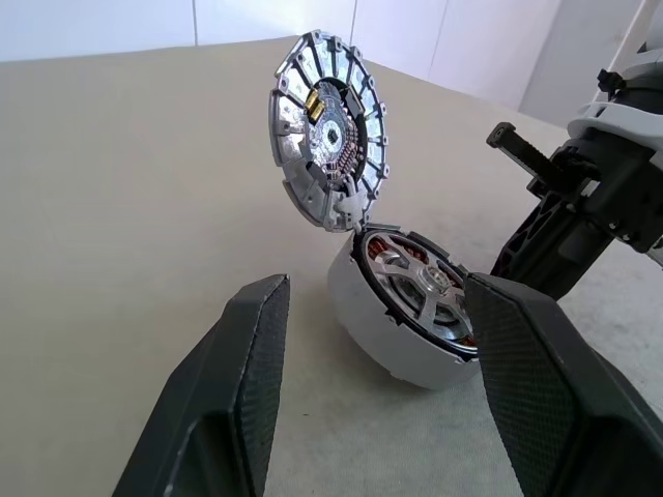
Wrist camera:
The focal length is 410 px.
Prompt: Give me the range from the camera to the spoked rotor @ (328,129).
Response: 17.7 cm.

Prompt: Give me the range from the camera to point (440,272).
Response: 21.6 cm.

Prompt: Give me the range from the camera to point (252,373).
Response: 6.7 cm.

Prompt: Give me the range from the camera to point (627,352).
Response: 25.3 cm.

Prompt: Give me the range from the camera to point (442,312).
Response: 19.7 cm.

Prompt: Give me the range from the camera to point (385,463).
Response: 17.7 cm.

